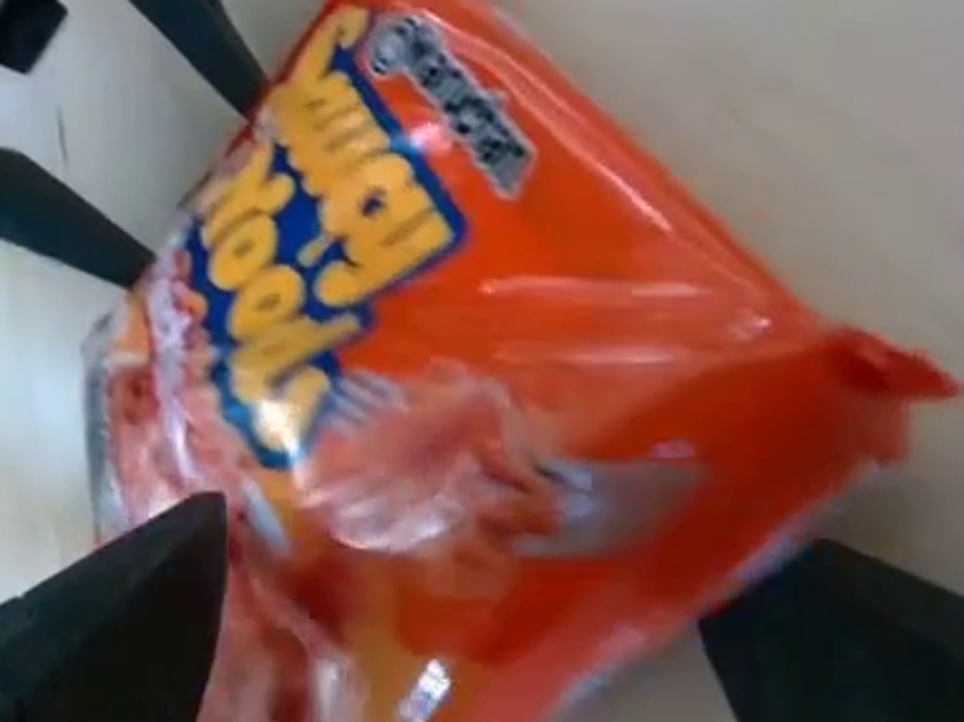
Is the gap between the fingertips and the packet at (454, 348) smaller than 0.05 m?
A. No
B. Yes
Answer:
B
